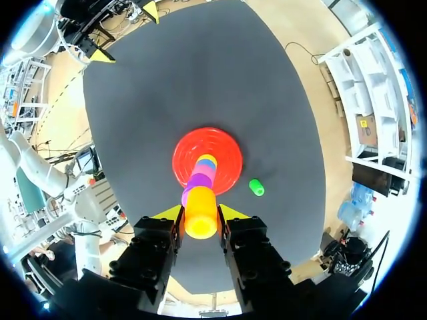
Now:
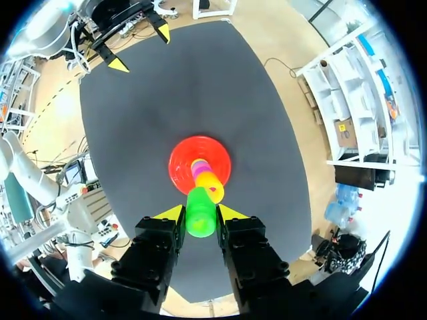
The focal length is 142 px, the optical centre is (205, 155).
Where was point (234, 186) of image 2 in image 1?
[246, 182]
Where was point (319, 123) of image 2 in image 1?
[340, 116]
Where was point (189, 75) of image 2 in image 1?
[196, 58]
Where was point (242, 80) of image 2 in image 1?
[258, 63]
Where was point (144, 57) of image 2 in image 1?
[146, 42]
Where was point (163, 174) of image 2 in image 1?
[168, 168]
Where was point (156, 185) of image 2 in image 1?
[160, 179]
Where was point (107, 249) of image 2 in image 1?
[118, 234]
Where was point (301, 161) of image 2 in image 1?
[321, 161]
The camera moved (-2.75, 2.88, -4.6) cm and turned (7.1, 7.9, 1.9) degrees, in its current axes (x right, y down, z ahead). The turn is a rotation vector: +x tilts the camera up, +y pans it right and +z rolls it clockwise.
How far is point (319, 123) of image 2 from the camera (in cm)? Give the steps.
In image 1: (340, 116)
Lens distortion: too large to triangulate
Depth: about 116.2 cm
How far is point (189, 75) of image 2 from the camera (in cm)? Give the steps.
In image 1: (196, 58)
Lens distortion: too large to triangulate
Depth: about 37.9 cm
